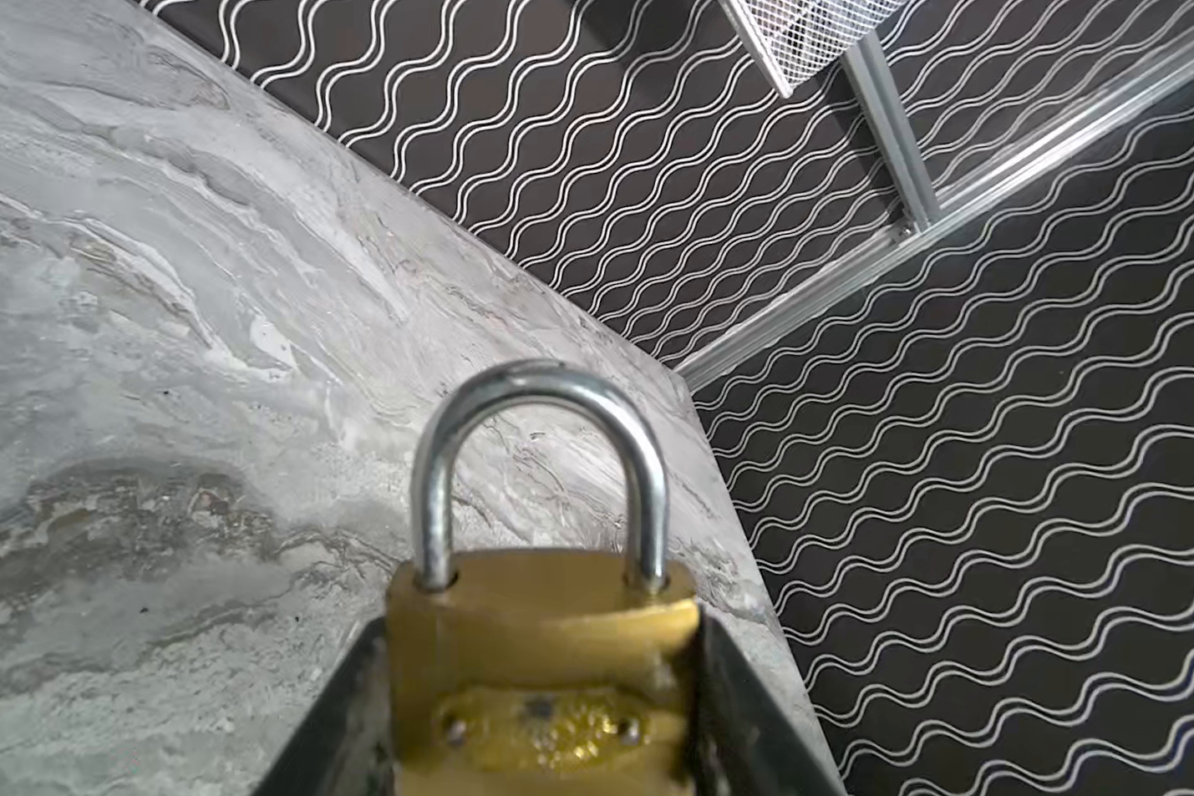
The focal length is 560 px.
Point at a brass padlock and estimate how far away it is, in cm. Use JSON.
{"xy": [539, 645], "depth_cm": 7.7}
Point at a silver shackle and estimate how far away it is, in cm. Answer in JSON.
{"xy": [539, 380], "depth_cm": 8.2}
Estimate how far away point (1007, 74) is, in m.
0.646
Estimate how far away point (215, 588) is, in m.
0.240
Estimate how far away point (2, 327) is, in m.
0.230
